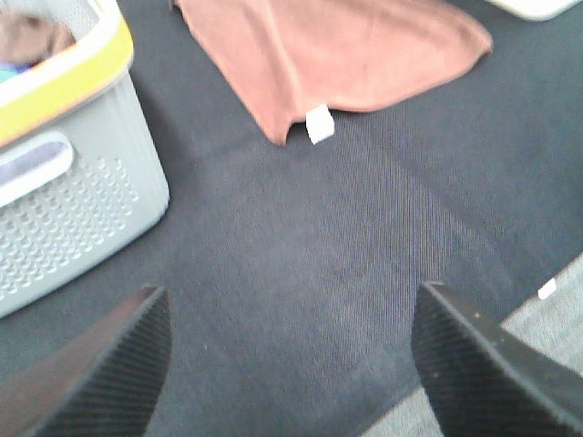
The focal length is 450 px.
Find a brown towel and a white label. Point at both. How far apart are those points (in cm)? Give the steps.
Brown towel: pixel (292, 56), depth ≈ 56.3 cm
White label: pixel (319, 118), depth ≈ 48.5 cm
Offset in the image plane ≈ 9.5 cm
Depth offset = 56.3 - 48.5 = 7.8 cm
Total distance = √(offset in the image plane² + depth offset²) = √(9.5² + 7.8²) = 12.3 cm
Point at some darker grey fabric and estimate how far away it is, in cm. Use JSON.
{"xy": [292, 254], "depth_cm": 39.8}
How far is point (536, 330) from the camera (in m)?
0.353
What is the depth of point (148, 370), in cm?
10.4
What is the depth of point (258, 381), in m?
0.336
